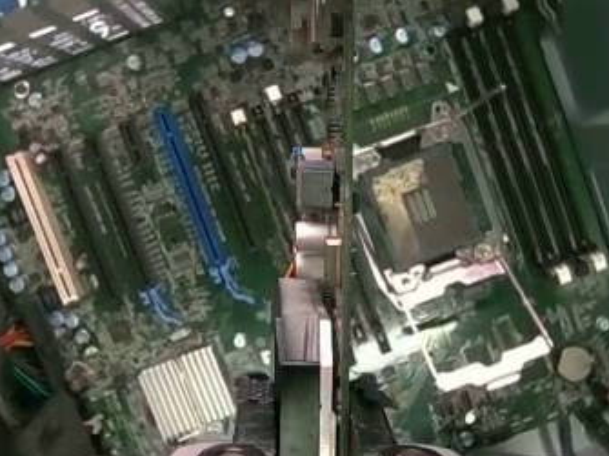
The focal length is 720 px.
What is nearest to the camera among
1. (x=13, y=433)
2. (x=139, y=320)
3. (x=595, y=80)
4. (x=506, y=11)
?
(x=13, y=433)

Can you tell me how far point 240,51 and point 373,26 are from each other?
2.91 inches

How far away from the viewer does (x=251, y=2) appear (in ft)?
1.248

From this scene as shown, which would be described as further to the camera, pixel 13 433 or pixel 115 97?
pixel 115 97

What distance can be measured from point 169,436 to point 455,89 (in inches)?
9.84

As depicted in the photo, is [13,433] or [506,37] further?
[506,37]

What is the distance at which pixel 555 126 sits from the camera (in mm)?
397

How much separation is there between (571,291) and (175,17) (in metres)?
0.266

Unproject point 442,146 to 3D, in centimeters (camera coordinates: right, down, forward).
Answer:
(7.5, -4.5, 39.4)

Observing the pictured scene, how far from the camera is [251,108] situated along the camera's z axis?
1.242ft

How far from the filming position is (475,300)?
407 millimetres

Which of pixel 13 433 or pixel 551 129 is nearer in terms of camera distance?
pixel 13 433

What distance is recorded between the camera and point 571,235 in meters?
0.404

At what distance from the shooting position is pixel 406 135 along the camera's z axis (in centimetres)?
39.3

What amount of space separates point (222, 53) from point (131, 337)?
0.165 meters

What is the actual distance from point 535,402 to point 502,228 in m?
0.102

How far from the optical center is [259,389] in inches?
5.68

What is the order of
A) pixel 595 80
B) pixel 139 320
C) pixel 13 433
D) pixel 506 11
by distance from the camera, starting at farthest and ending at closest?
pixel 139 320
pixel 506 11
pixel 595 80
pixel 13 433

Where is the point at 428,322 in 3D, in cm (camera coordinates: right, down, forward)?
(6.9, 5.2, 40.8)

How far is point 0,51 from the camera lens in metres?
0.314

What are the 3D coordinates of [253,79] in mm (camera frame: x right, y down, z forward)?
(-28, -82, 388)

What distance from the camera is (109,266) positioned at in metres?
0.395

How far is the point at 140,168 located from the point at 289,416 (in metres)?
0.279
